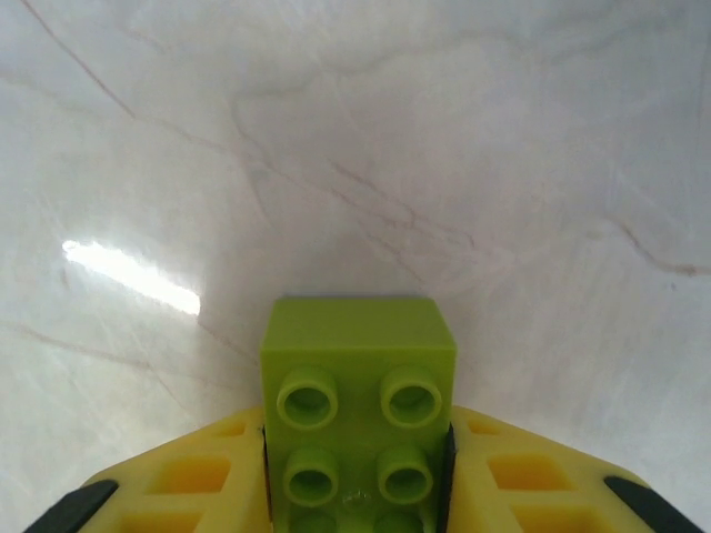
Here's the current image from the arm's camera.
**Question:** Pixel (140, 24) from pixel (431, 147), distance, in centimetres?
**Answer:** The real-world distance between pixel (140, 24) and pixel (431, 147) is approximately 5.2 centimetres.

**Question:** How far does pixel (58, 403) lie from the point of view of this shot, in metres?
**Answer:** Relative to the camera, pixel (58, 403) sits at a depth of 0.092 metres.

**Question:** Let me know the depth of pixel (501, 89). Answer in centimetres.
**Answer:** The z-distance from the camera to pixel (501, 89) is 7.6 centimetres.

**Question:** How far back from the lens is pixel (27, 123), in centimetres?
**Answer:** The distance from the camera to pixel (27, 123) is 7.4 centimetres.

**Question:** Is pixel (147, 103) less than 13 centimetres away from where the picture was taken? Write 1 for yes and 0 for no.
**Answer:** 1

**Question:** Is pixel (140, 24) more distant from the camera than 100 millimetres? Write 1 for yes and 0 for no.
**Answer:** 0

